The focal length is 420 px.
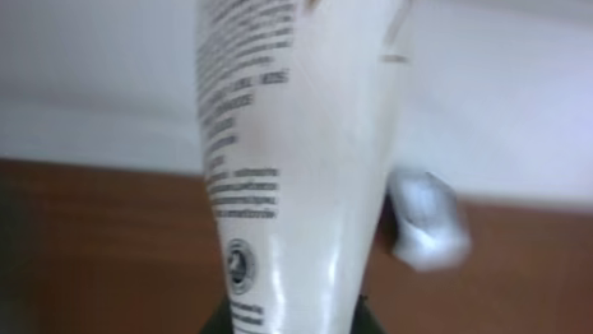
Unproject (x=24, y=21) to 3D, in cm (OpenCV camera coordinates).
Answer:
(-29.6, -15.9, 44.2)

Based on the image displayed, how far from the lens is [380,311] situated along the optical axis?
0.59 m

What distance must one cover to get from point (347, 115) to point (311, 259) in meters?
0.02

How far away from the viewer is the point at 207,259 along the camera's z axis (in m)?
0.58

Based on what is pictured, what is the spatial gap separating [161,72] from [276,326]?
1.618ft

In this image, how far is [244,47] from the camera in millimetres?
65

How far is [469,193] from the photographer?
2.576ft

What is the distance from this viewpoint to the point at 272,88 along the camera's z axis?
63 mm

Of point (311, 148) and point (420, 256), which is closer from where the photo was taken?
point (311, 148)

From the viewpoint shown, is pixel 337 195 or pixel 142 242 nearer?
pixel 337 195

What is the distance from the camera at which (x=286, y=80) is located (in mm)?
62

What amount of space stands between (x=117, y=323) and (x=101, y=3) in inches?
14.48

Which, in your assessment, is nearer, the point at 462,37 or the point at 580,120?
the point at 462,37

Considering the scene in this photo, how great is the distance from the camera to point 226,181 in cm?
7.0

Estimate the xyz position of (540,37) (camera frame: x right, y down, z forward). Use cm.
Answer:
(30.8, -16.4, 51.6)

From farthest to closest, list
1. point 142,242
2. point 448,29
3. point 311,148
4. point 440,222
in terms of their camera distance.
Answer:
point 440,222, point 142,242, point 448,29, point 311,148

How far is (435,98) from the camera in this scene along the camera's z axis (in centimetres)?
58.5

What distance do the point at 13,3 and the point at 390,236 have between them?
584mm

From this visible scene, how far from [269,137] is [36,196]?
62.2 centimetres

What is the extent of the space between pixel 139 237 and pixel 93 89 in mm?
206

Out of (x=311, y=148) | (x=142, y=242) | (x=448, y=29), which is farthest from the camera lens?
(x=142, y=242)

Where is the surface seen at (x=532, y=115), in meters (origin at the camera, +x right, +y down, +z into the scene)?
(0.362, -0.080, 0.631)

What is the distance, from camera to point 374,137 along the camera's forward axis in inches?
2.53
